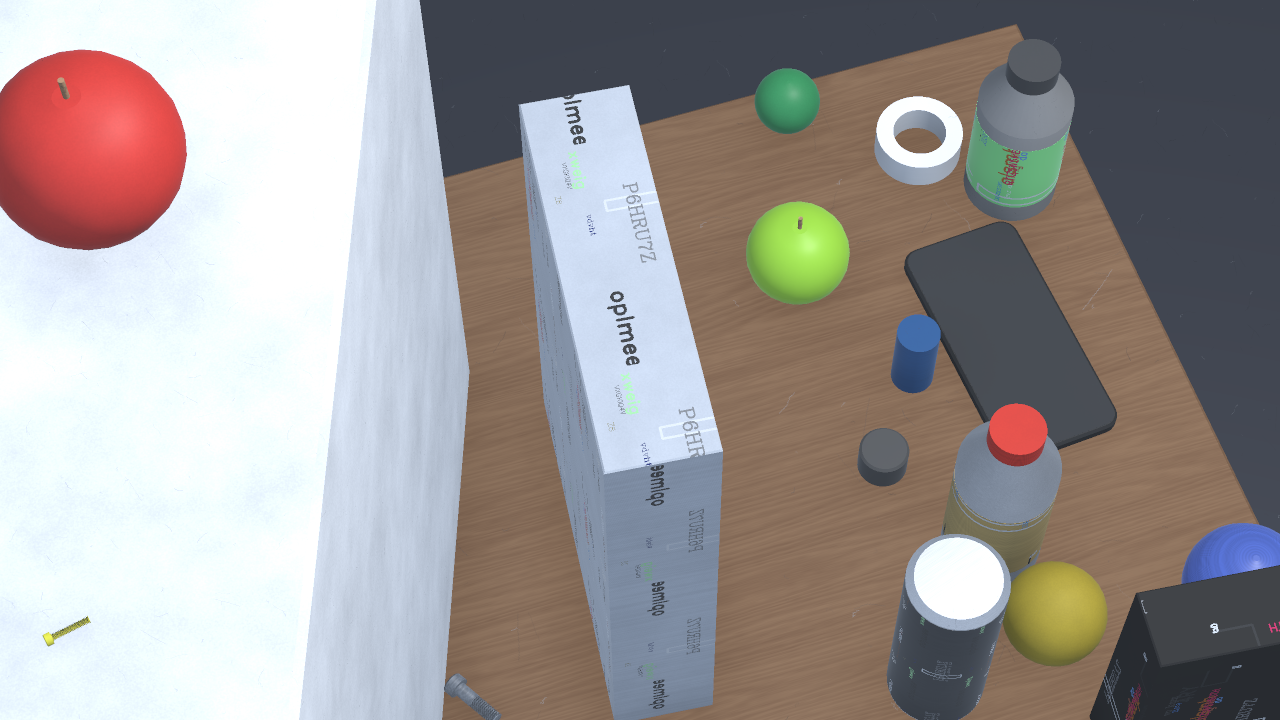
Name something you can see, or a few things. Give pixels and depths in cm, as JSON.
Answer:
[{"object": "box", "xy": [624, 401], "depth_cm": 116.6}, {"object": "ball", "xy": [1055, 614], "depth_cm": 137.9}]

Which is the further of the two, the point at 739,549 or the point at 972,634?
the point at 739,549

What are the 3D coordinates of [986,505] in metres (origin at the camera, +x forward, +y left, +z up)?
(1.368, -0.182, -0.076)

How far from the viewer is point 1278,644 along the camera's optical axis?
125.4cm

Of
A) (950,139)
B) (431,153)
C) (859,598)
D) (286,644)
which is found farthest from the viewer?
(950,139)

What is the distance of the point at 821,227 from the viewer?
1.500 metres

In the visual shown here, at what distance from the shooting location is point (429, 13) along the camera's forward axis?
2.537m

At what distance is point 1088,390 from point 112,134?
0.718 metres

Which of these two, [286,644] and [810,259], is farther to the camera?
[810,259]

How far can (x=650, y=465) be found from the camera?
45.30 inches

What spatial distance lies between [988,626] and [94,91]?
56.0cm

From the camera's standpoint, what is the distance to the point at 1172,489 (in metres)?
1.475

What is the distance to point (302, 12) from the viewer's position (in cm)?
105.4

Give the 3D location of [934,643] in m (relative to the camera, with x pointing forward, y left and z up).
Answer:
(1.313, -0.149, -0.143)

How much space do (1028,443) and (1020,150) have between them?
0.753 ft

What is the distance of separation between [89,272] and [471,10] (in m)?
1.576

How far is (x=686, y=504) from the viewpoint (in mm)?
1192

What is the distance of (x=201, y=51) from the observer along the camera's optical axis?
104.4 centimetres
